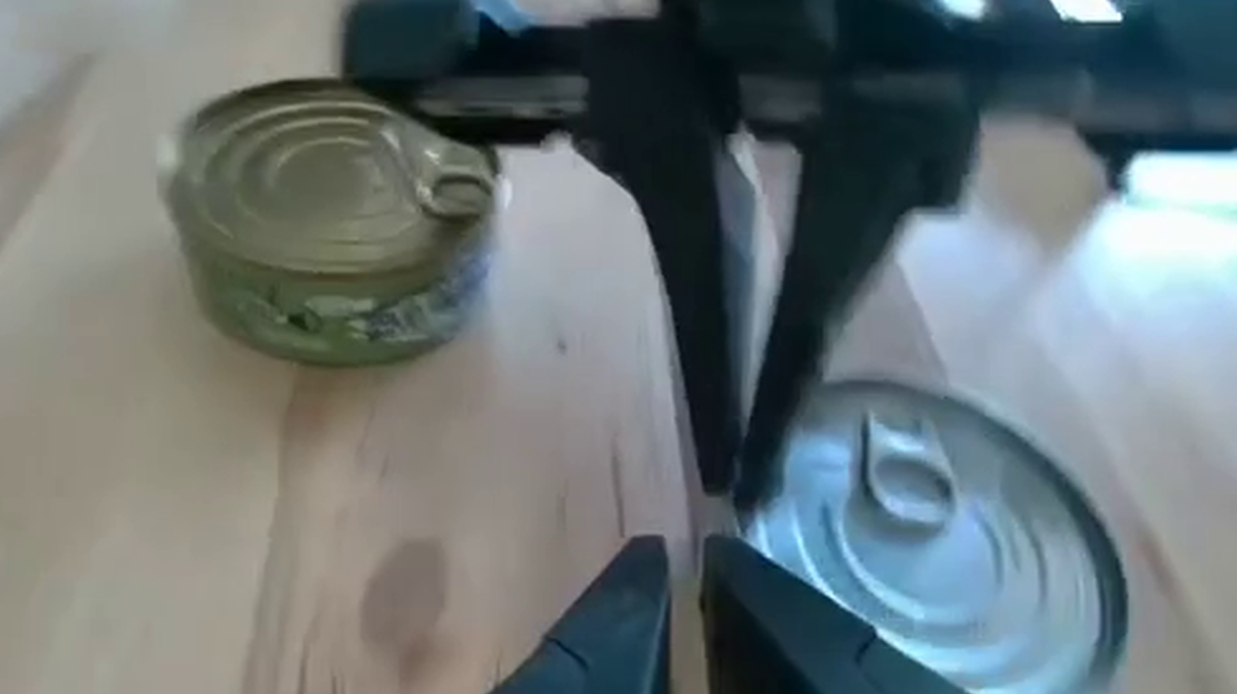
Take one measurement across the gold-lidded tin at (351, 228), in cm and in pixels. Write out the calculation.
Real span: about 7.7 cm
Endpoints: (166, 187), (481, 257)
Span in pixels = sqrt((481 - 166)^2 + (257 - 187)^2) = 323 px
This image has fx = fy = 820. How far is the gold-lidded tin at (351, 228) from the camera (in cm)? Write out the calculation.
Depth = focal length * real span / span in pixels = 820 * 7.7 / 323 = 19.5 cm
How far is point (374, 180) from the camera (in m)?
0.213
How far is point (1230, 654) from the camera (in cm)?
20.2
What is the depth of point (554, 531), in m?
0.192
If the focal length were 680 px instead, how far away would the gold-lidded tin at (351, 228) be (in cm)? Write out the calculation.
Depth = focal length * real span / span in pixels = 680 * 7.7 / 323 = 16.2 cm
